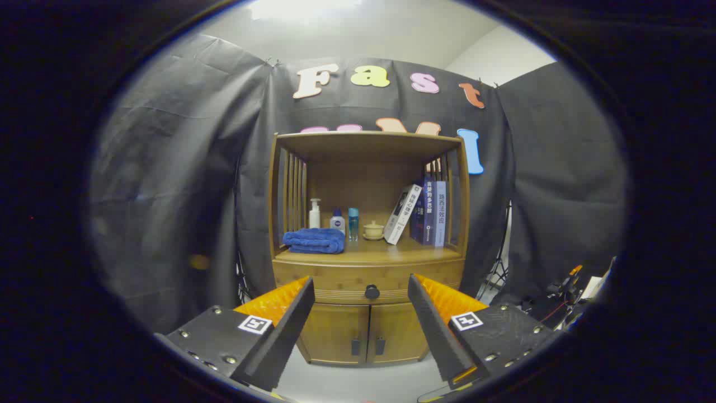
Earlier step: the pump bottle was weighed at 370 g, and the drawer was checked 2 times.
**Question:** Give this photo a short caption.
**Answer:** Gripper facing a wooden cabinet

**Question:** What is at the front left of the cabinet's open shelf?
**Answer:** It is a folded blue towel.

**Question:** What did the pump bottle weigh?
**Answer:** 370 g

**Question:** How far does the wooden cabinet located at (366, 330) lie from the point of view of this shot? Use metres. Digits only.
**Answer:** 0.455

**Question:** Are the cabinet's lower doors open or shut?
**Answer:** Shut

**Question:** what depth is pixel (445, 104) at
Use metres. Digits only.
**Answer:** 0.898

